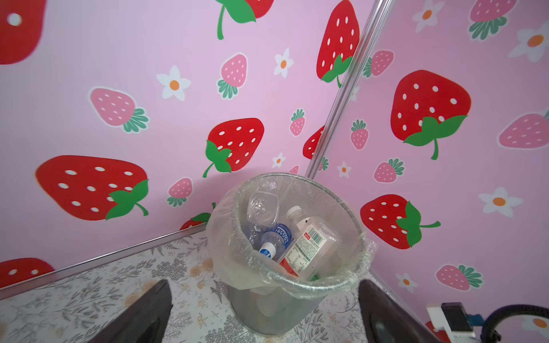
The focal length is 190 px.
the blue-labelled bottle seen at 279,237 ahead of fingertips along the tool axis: 26.2 centimeters.
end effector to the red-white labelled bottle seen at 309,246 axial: 19.0 centimeters.
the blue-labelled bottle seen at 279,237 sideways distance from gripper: Right 3.2 centimeters.
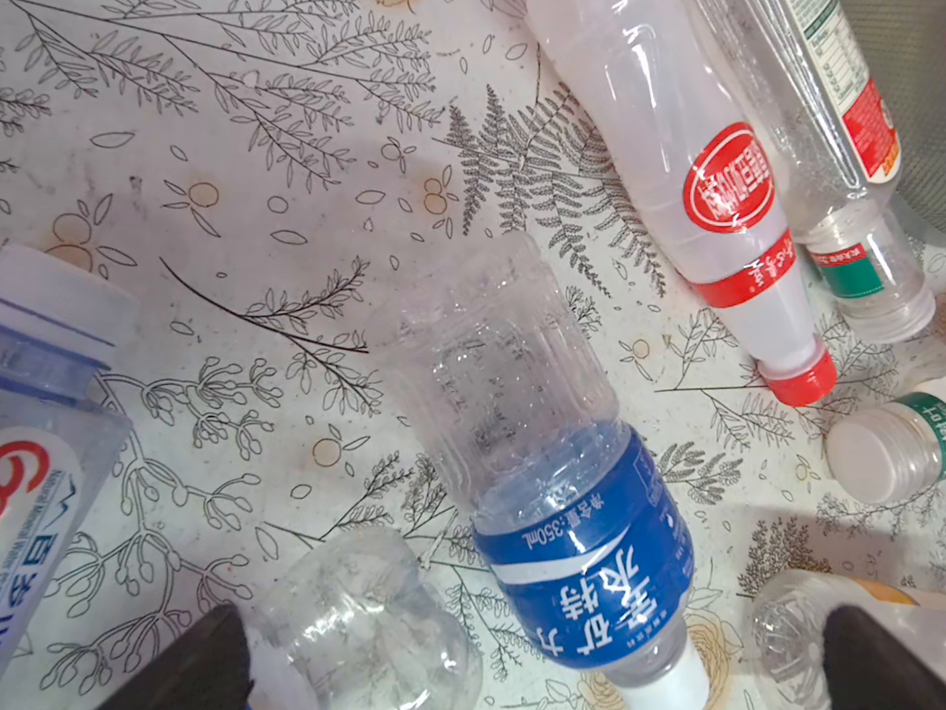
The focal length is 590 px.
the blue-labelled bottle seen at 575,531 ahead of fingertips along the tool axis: 6.4 centimeters.
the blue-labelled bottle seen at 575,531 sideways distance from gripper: Right 1.2 centimeters.
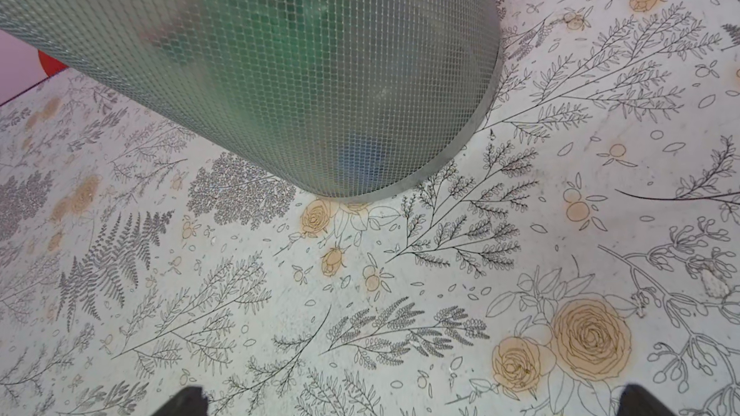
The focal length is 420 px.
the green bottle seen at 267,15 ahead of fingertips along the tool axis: 11.1 centimeters.
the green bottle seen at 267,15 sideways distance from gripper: Left 5.4 centimeters.
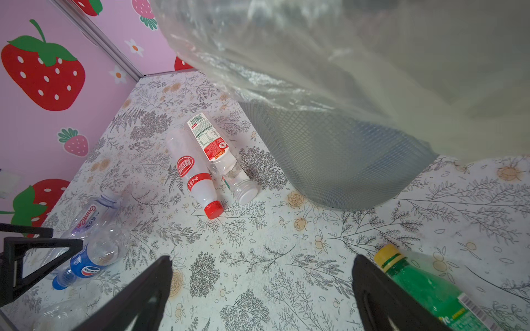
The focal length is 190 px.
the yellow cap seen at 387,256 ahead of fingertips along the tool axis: 8.5 centimeters.
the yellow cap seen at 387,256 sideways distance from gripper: Right 15.1 centimeters.
